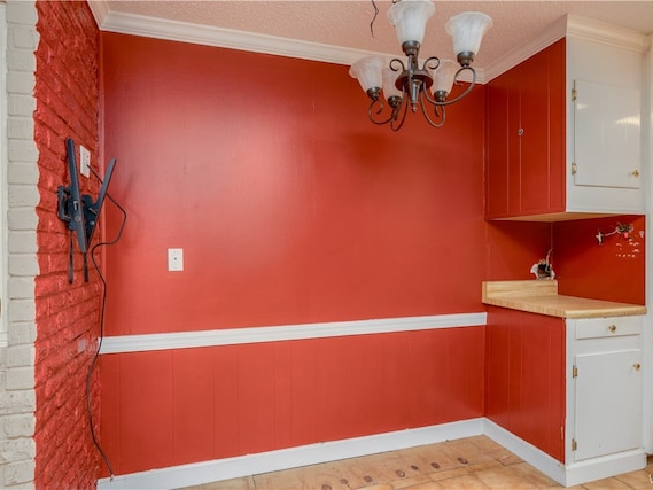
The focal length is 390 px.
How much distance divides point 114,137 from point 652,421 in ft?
10.6

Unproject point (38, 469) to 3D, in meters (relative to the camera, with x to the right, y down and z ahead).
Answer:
(-0.91, 0.71, 1.26)

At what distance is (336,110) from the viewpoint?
2.29 m

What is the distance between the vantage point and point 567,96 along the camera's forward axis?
2009 mm

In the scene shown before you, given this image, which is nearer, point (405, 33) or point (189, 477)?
point (405, 33)

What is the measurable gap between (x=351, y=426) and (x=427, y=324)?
764mm

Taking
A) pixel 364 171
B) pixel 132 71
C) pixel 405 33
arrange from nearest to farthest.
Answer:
1. pixel 405 33
2. pixel 132 71
3. pixel 364 171

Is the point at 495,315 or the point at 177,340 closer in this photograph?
the point at 177,340

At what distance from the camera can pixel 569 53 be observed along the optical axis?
2.01m

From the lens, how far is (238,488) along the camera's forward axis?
79.7 inches

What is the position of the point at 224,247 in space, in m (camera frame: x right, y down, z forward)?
(-0.54, 0.01, 2.10)

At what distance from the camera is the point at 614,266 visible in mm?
2262

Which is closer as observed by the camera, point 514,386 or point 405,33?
point 405,33

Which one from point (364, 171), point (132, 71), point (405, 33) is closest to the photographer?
point (405, 33)

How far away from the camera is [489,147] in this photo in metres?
2.56

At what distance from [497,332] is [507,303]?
9.2 inches

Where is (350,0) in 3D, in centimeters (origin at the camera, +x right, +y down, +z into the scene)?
(11, -113, 182)

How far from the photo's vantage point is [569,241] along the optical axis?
8.35 feet

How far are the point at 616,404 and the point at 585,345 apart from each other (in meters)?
0.40

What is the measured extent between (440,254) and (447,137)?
0.75 metres

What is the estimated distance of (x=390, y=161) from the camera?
2.39 meters

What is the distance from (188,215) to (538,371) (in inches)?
82.0

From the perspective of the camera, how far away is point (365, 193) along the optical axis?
234cm
